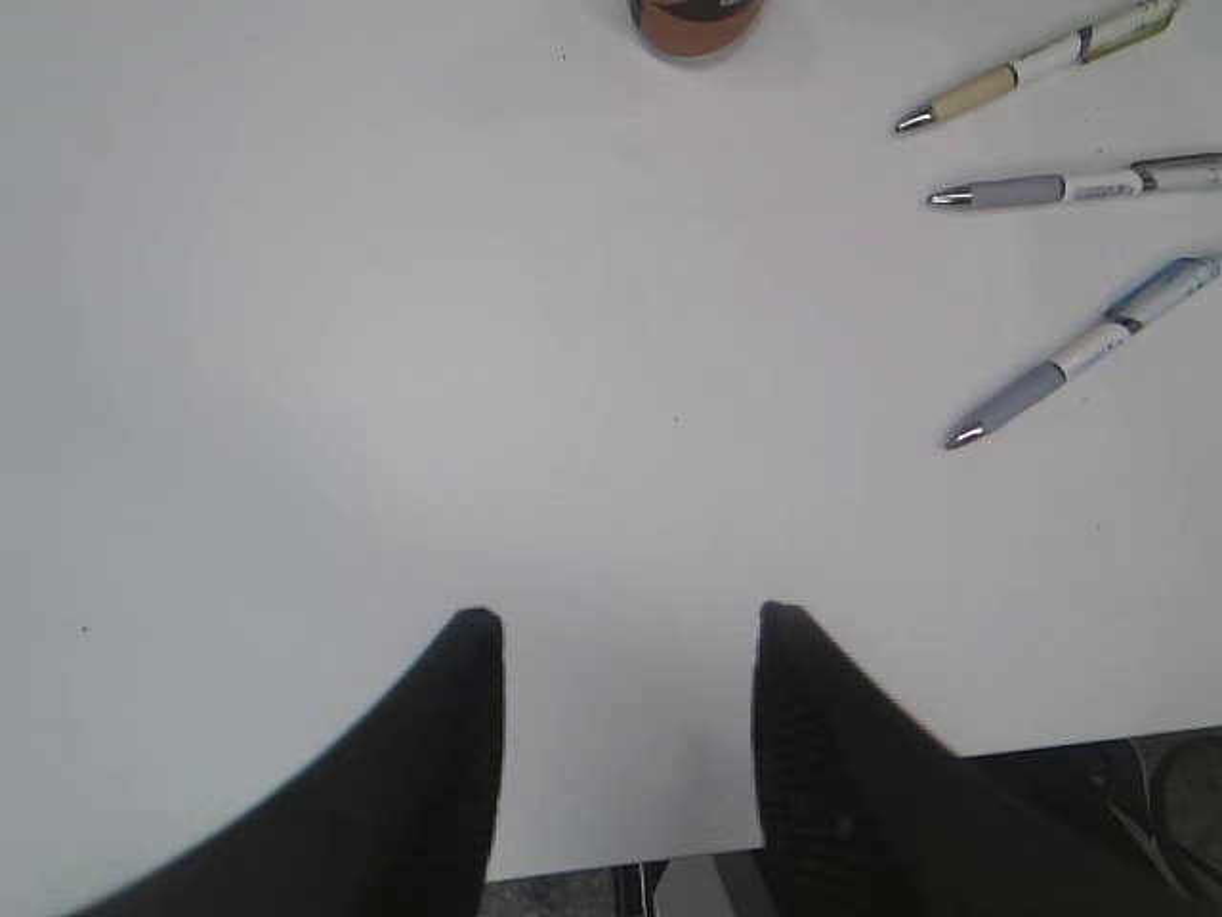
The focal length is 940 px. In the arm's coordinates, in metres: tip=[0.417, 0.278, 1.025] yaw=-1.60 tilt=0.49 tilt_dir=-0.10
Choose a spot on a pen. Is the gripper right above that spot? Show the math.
Pen: pixel (1186, 276)
Going straight down, the gripper lands at: (595, 583)
Offset right in the picture ≈ 0.244 m
Offset up in the picture ≈ 0.129 m
Picture right, in the arm's axes = (cos(yaw), sin(yaw)) = (cos(-1.60), sin(-1.60)) = (-0.029, -1.000)
Picture up, in the arm's axes = (-sin(yaw), cos(yaw)) = (1.000, -0.029)
Move = offset right * picture right + offset up * picture up = 0.244 * (-0.029, -1.000) + 0.129 * (1.000, -0.029) = (0.122, -0.248) m
New position = tip + move = (0.417, 0.278) + (0.122, -0.248) = (0.539, 0.030) m
Length of the move = sqrt(0.122^2 + (-0.248)^2) = 0.276 m
Lined up (within 0.02 m)? 0.276 >= 0.02, so no
